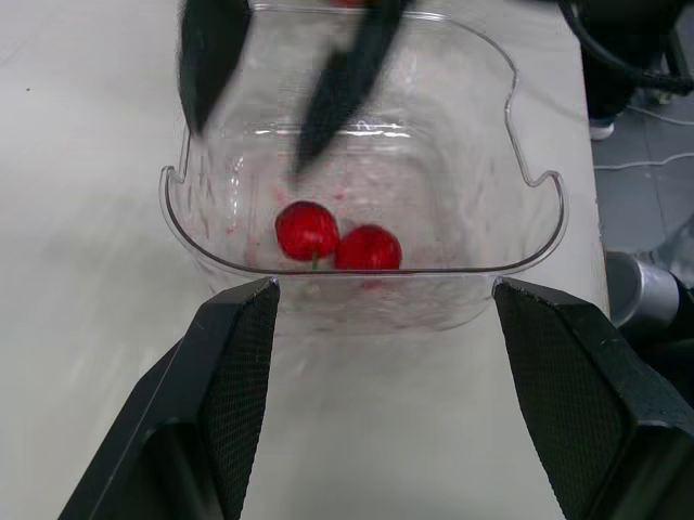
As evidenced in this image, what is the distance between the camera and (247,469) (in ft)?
0.243

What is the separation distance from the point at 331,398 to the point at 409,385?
0.118 feet

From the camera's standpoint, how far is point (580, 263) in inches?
9.51

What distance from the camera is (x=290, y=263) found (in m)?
0.222

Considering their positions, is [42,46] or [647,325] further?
[647,325]

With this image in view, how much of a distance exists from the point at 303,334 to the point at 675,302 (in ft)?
1.136

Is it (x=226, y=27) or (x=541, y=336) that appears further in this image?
(x=226, y=27)

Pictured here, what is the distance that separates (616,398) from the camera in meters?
0.059

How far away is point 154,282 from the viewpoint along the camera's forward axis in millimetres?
206

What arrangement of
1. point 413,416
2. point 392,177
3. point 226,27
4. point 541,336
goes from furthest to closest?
point 392,177, point 413,416, point 226,27, point 541,336

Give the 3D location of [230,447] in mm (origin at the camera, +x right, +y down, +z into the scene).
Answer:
(-18, 28, 66)

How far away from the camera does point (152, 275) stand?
0.679 ft

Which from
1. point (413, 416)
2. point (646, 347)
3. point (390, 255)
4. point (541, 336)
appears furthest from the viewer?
point (646, 347)

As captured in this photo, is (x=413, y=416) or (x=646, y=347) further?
(x=646, y=347)

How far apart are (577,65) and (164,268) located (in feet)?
1.150

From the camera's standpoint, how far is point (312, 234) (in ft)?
0.729

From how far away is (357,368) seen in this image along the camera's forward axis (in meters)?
0.196

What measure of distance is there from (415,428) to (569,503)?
0.119 meters

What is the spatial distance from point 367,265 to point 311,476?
0.099 meters

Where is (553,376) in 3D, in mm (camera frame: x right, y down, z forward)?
(36, 20, 74)

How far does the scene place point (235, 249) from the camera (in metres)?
0.220

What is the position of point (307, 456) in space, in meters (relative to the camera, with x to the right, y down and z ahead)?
(-0.017, 0.077, 0.172)

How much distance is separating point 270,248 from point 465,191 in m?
0.123
